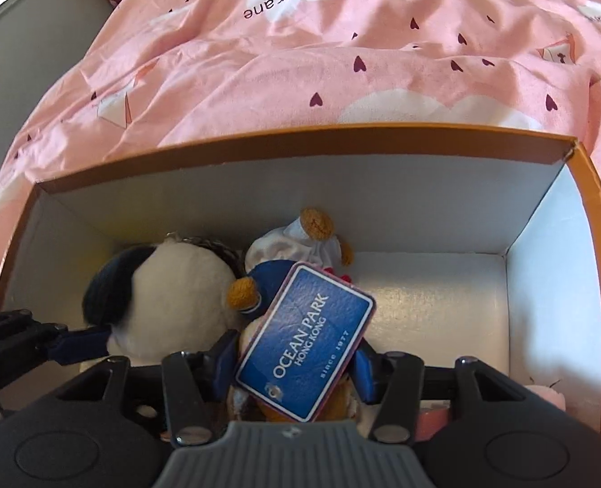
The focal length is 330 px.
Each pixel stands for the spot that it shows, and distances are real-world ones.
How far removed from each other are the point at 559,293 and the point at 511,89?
0.187m

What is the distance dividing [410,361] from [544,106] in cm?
23.6

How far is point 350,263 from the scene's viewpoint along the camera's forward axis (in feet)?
0.684

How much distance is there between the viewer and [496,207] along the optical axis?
0.146 metres

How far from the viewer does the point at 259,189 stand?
0.162 m

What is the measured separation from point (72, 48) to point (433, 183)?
1875mm

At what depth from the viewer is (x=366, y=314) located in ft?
0.394

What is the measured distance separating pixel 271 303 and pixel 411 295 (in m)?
0.101

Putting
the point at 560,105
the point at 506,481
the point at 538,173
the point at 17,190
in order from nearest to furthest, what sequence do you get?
the point at 506,481 → the point at 538,173 → the point at 560,105 → the point at 17,190

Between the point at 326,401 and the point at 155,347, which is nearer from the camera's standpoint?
the point at 326,401

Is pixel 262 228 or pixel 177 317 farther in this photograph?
pixel 262 228

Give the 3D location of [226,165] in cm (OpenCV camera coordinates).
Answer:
(-3.3, -3.5, 14.5)

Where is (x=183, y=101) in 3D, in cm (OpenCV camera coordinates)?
(-11.7, -14.6, 30.6)

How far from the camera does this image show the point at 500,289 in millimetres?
184

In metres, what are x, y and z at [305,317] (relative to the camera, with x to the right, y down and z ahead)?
(0.002, 0.027, 0.122)

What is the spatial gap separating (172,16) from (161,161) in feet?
1.650

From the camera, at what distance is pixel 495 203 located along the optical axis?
0.144 metres

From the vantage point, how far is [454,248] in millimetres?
194

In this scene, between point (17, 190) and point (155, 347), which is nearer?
point (155, 347)

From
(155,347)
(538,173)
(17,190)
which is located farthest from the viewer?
(17,190)

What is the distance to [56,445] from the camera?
0.041 metres

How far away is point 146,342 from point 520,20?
469mm

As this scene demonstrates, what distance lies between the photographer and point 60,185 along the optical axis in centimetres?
16.6
